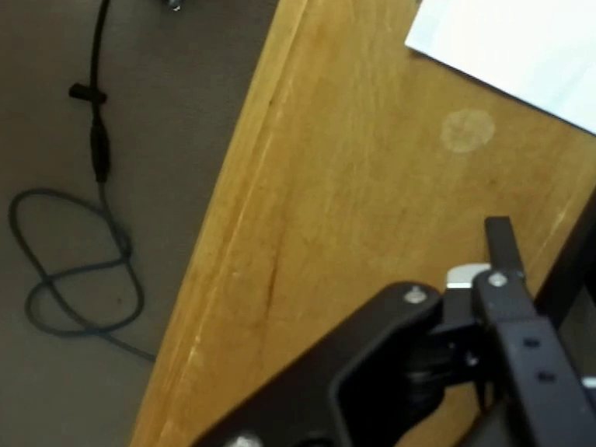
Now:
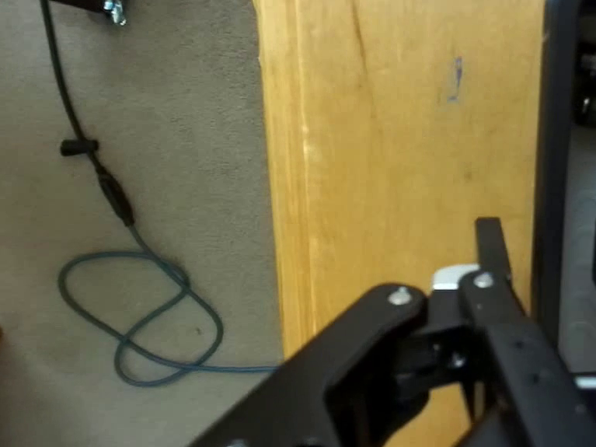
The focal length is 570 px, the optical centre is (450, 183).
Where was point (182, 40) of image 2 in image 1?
[222, 42]
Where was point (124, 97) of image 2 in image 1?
[148, 68]
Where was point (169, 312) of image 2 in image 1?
[99, 272]
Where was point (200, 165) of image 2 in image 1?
[189, 155]
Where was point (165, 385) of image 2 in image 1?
[64, 338]
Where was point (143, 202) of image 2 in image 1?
[122, 165]
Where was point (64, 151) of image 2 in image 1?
[73, 92]
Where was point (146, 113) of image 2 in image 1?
[162, 90]
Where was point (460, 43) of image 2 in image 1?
hidden
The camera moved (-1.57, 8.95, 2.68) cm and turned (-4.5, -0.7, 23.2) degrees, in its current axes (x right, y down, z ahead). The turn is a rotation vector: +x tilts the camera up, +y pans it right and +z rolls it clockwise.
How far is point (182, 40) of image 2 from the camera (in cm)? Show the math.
In image 1: (222, 42)
Lens distortion: small
Without the rotation = (222, 42) rotated by (4.5, 0.7, -23.2) degrees = (180, 98)
Parallax in y = 98 − 40 = 58 px
Pixels from centre = 98 − 183 = -85 px
Depth = (focal length × move down − pixels from centre × move ahead) / parallax = (570 × 8.95 − (-85) × 2.68) / 58 = (5101.5 − (-227.8)) / 58 = 5329.3 / 58 = 91.9 cm
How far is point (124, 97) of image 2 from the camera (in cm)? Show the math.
In image 1: (148, 68)
Lens distortion: small
Without the rotation = (148, 68) rotated by (4.5, 0.7, -23.2) degrees = (124, 151)
Parallax in y = 151 − 97 = 54 px
Pixels from centre = 151 − 183 = -32 px
Depth = (focal length × move down − pixels from centre × move ahead) / parallax = (570 × 8.95 − (-32) × 2.68) / 54 = (5101.5 − (-85.76)) / 54 = 5187.26 / 54 = 96.1 cm
